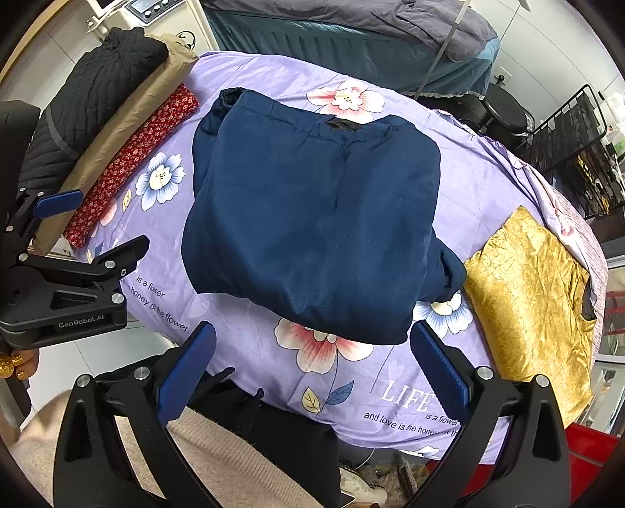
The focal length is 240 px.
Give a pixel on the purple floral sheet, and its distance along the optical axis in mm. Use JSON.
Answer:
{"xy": [488, 183], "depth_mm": 421}

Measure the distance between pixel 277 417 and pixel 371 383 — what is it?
0.563ft

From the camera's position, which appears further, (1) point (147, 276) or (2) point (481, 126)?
(2) point (481, 126)

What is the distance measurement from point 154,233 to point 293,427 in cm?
48.0

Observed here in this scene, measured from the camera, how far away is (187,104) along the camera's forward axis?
0.467m

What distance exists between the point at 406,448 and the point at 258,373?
1.104 ft

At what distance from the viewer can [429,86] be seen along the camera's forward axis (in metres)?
0.743

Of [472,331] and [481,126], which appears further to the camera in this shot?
[481,126]

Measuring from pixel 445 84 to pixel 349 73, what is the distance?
0.450 m

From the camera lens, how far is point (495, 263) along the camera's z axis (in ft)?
1.134

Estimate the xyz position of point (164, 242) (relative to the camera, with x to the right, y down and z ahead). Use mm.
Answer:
(-314, -22, 446)

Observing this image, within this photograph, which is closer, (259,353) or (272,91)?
(259,353)

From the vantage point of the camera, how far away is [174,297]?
413 millimetres

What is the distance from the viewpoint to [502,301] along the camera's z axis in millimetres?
327

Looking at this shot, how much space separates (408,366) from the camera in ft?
1.202

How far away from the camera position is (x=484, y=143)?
423mm

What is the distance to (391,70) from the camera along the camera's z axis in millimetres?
733

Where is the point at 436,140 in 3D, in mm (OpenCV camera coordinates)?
(288, -258, 452)
